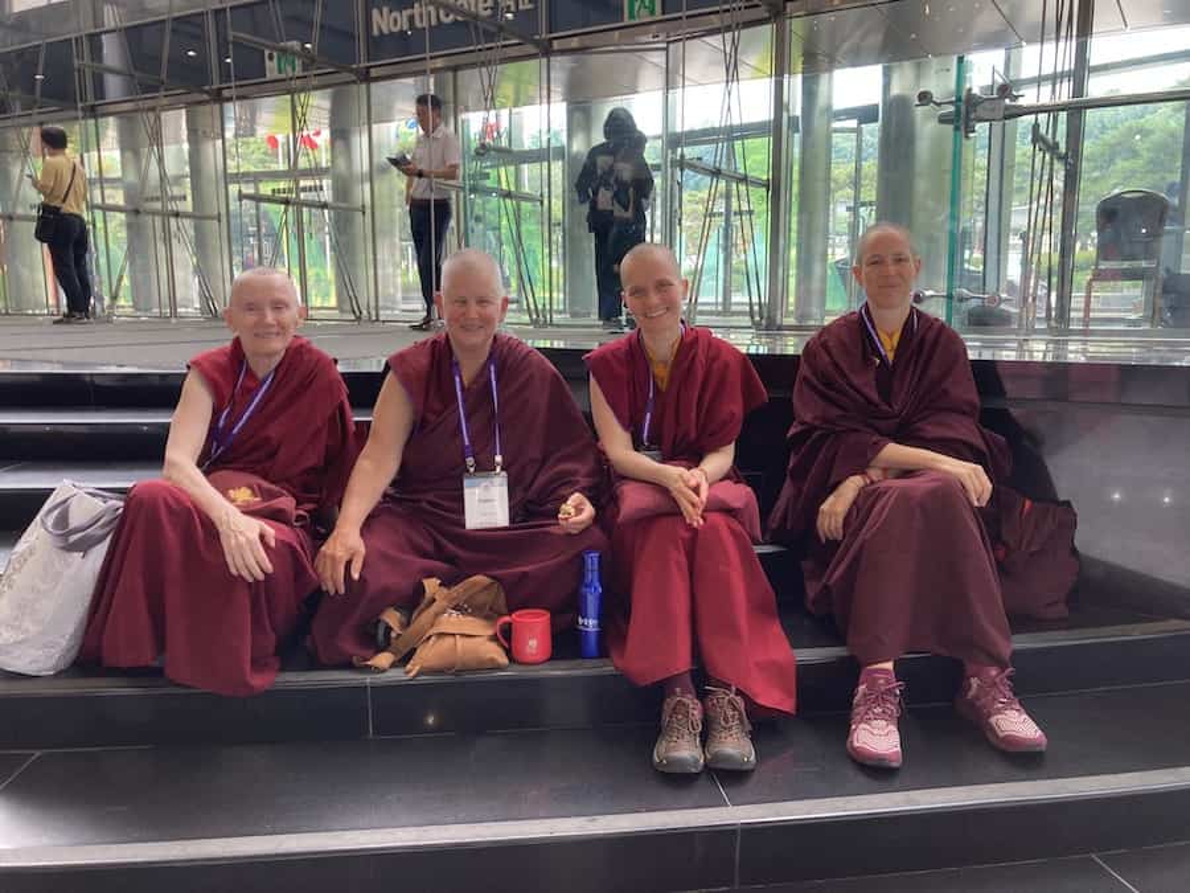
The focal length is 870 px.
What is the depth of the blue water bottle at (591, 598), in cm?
219.5
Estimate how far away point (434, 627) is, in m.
2.148
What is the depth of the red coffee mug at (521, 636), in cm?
216.2
